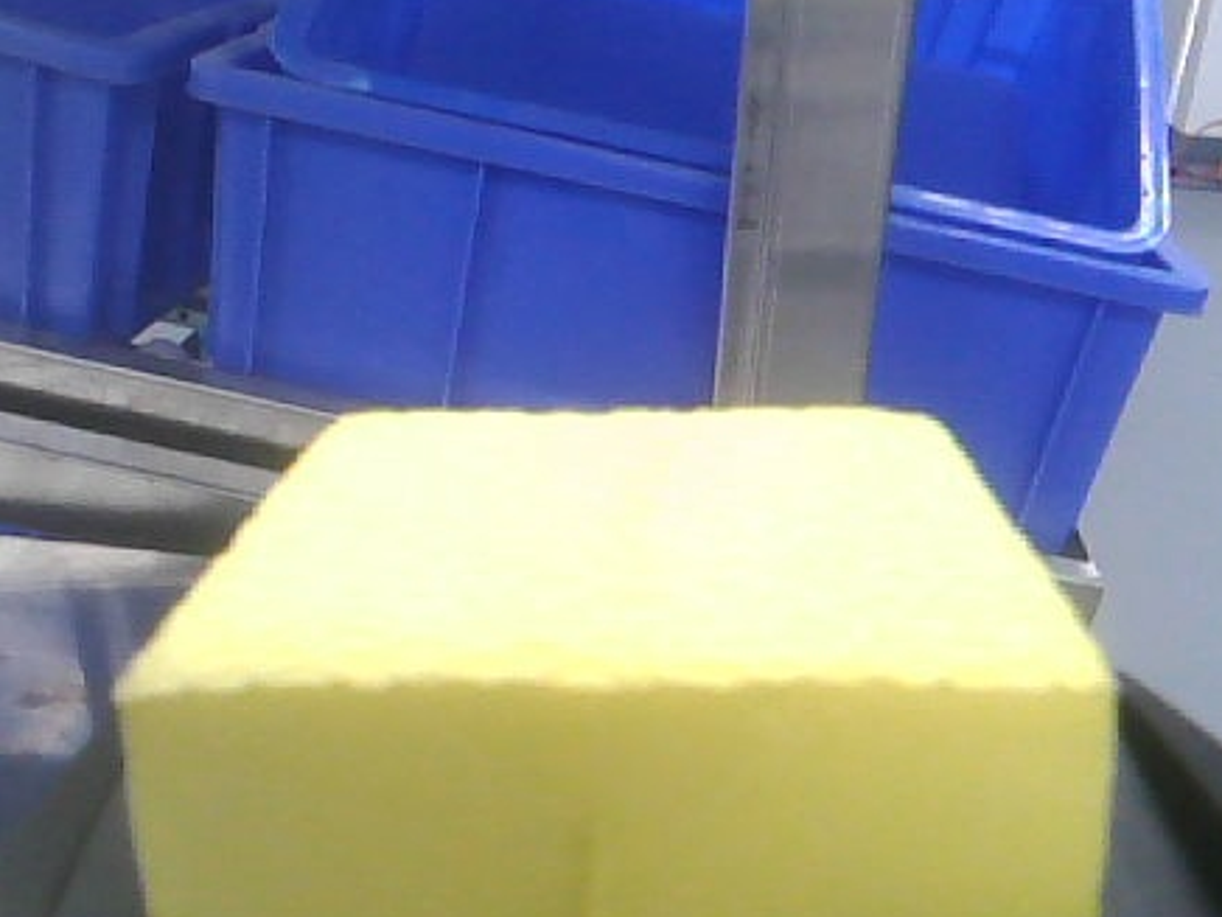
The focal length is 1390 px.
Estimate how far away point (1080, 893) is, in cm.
7.8
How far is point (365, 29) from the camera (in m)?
0.715
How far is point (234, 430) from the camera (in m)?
0.669
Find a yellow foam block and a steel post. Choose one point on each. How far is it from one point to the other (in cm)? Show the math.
Yellow foam block: pixel (626, 691), depth ≈ 7.1 cm
Steel post: pixel (833, 74), depth ≈ 52.6 cm
Offset across the image ≈ 15.7 cm
Depth offset = 52.6 - 7.1 = 45.5 cm
Total distance = sqrt(offset across the image^2 + depth offset^2) = sqrt(15.7^2 + 45.5^2) = 48.1 cm
